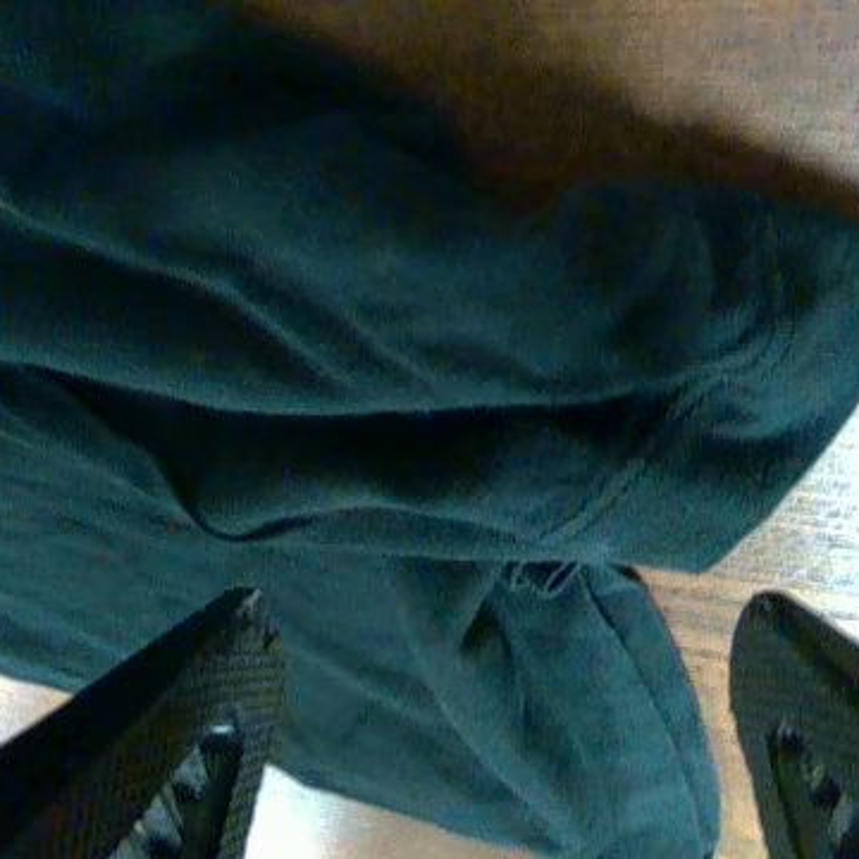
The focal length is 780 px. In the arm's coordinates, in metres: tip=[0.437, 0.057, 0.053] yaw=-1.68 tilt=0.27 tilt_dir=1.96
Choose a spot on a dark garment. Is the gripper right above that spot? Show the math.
Dark garment: at (180, 356)
Spot straight below the gripper: (559, 522)
Error right in the image ≈ -0.068 m
Error up in the image ≈ 0.020 m
Image right, in the arm's axes = (cos(yaw), sin(yaw)) = (cos(-1.68), sin(-1.68)) = (-0.109, -0.994)
Image up, in the arm's axes = (-sin(yaw), cos(yaw)) = (0.994, -0.109)
Move = error right · image right + error up · image up = -0.068 · (-0.109, -0.994) + 0.020 · (0.994, -0.109) = (0.027, 0.065) m
Target = tip + move = (0.437, 0.057) + (0.027, 0.065) = (0.464, 0.122) m
Length of the move = √(0.027² + 0.065²) = 0.070 m
Lined up (within 0.02 m)? 0.070 ≥ 0.02, so no
